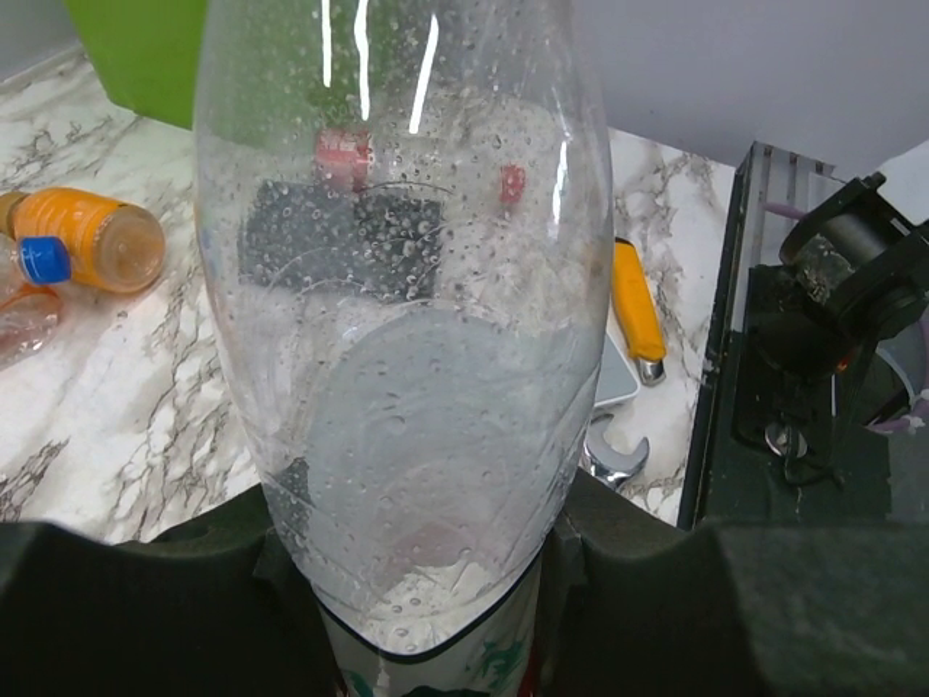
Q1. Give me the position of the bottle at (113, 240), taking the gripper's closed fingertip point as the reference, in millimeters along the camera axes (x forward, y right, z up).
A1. (238, -238, 98)

